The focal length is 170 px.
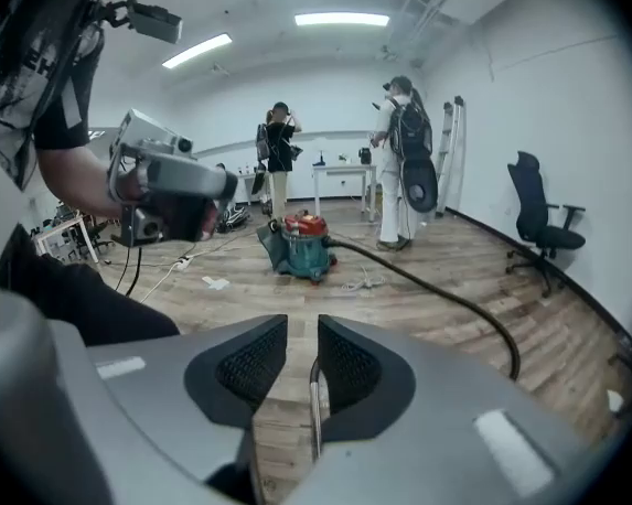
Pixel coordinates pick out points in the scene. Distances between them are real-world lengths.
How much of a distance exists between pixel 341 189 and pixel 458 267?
2.844m

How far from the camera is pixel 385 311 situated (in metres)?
0.898

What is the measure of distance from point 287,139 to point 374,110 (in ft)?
7.277

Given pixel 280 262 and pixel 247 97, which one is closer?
pixel 280 262

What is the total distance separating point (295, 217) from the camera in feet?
3.578

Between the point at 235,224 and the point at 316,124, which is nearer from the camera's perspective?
the point at 235,224

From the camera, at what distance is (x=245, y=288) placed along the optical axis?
111.4 centimetres

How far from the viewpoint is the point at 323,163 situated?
6.315ft

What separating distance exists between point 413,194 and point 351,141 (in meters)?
2.403

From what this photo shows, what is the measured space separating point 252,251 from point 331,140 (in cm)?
273.3

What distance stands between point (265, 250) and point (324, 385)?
4.222 feet

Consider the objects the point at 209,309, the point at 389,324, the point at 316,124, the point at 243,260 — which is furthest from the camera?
the point at 316,124

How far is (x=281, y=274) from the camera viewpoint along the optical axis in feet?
4.127

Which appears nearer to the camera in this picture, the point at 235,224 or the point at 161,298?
the point at 161,298

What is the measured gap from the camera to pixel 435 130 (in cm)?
226.5

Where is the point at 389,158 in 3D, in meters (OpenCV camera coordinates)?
(0.634, -0.777, 1.221)

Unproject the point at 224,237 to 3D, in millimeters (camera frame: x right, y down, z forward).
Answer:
(-1180, -177, 1972)

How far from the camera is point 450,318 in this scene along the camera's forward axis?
0.785 meters

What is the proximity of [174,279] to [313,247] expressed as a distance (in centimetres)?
123.7

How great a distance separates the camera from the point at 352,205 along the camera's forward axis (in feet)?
10.176

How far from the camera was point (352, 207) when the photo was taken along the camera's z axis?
2.965 meters

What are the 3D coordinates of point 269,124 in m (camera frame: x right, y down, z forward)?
(-0.499, -1.413, 1.491)

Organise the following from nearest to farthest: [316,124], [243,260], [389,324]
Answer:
[389,324]
[243,260]
[316,124]
